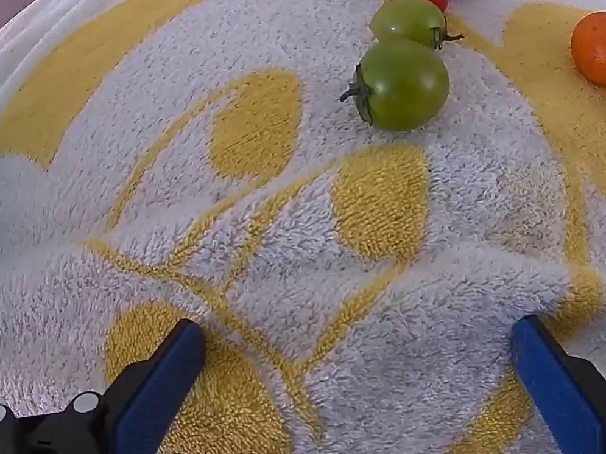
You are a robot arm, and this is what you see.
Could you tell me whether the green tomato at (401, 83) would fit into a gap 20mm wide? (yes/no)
no
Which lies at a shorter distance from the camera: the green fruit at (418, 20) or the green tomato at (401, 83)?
the green tomato
